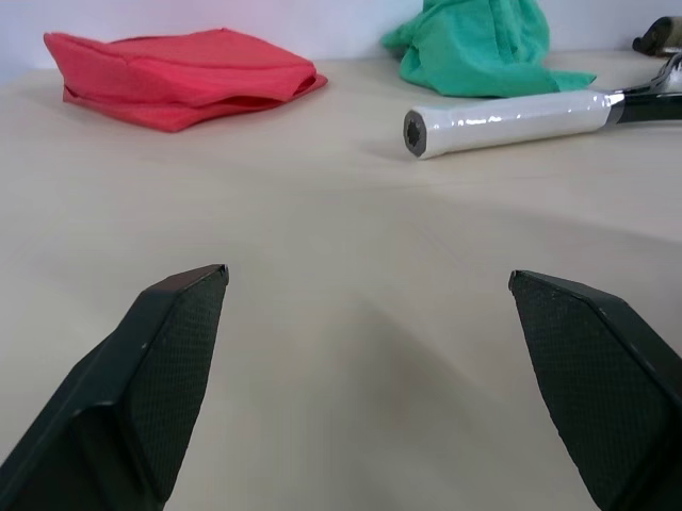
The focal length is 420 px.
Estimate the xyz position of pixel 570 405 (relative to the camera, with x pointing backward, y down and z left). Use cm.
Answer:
(-7.5, 2.7, -4.2)

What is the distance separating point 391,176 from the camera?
0.932 ft

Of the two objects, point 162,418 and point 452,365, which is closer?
point 162,418

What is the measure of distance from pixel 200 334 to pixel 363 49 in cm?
57.6

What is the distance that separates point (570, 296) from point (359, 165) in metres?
0.237

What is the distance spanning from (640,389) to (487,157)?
0.271 m

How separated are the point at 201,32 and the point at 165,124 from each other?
0.221 meters

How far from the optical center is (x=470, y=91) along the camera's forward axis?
44.8 cm

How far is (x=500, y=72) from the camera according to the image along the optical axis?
1.423 ft

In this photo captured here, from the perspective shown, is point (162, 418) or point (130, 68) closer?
point (162, 418)

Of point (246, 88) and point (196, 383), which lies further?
point (246, 88)

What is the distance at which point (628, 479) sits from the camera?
6.2 cm

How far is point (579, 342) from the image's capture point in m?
0.074

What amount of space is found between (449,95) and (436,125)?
20.4cm

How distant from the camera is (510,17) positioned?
454mm

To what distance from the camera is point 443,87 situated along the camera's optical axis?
18.14 inches

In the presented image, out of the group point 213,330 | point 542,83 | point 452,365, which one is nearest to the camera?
point 213,330

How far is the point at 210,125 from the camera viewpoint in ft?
1.241

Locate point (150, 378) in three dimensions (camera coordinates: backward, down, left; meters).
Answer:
(-0.062, 0.018, 0.028)

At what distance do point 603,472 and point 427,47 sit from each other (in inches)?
19.43

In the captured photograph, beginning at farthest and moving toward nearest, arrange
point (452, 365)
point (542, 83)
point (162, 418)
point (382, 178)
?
point (542, 83) → point (382, 178) → point (452, 365) → point (162, 418)

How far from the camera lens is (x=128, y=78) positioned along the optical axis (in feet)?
1.153

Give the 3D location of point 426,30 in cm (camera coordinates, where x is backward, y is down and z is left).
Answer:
(-47.7, -26.0, -9.9)
